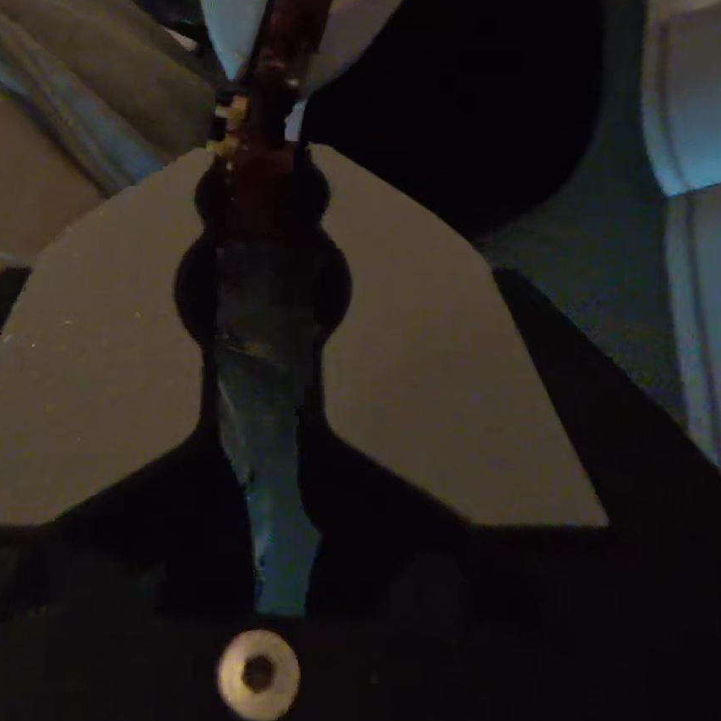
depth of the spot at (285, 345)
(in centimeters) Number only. 35.2
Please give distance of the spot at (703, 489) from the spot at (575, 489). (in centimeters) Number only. 1.3
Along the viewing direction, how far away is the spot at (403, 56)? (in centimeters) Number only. 30.6
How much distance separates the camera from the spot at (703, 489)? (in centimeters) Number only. 7.6
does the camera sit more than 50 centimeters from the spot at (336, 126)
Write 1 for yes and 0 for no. 0
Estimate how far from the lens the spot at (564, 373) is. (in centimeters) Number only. 8.5
